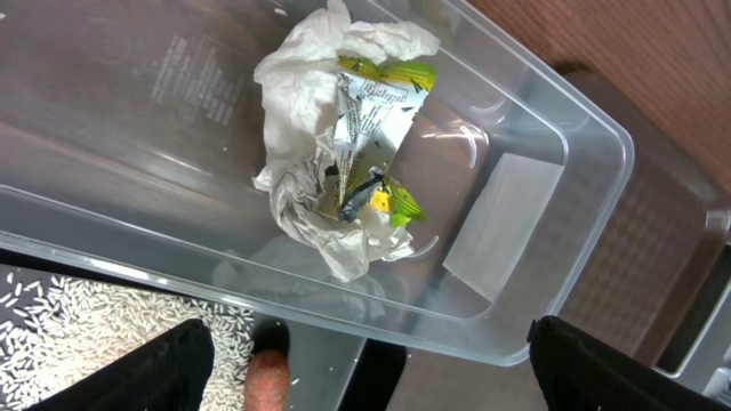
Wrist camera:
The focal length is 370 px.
Input: Which is more close to camera, the crumpled tissue at x=295, y=109 or point x=216, y=386?
a) point x=216, y=386
b) the crumpled tissue at x=295, y=109
Output: b) the crumpled tissue at x=295, y=109
Input: Which of point x=427, y=297 and point x=607, y=259 is at the greater distance from the camera?
a) point x=607, y=259
b) point x=427, y=297
Output: a) point x=607, y=259
Input: How far into the scene is point x=613, y=80, counting from the camera?
a) 20.5 centimeters
b) 14.4 centimeters
c) 29.3 centimeters
Output: c) 29.3 centimeters
Input: Nearer to camera: point x=221, y=30, or point x=484, y=242?
a) point x=484, y=242
b) point x=221, y=30
Output: b) point x=221, y=30
Input: What's the camera's distance to point x=10, y=260?
a) 81.4 centimeters
b) 18.6 centimeters
c) 170.4 centimeters
d) 38.9 centimeters
Output: b) 18.6 centimeters
